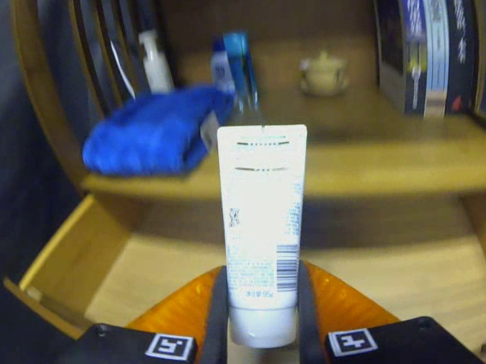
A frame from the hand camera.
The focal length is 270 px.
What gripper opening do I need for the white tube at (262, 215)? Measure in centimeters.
Best guess: 3.4 cm.

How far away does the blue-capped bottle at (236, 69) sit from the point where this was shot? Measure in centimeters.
I'd say 44.8 cm.

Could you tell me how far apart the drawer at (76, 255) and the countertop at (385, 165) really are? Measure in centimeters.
Approximately 40.7 cm.

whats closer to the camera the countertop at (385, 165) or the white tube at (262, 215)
The white tube sits closer.

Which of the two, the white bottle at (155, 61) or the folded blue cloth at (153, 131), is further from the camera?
I think the white bottle.

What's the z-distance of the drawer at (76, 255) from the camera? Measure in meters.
Roughly 0.267 m from the viewpoint.

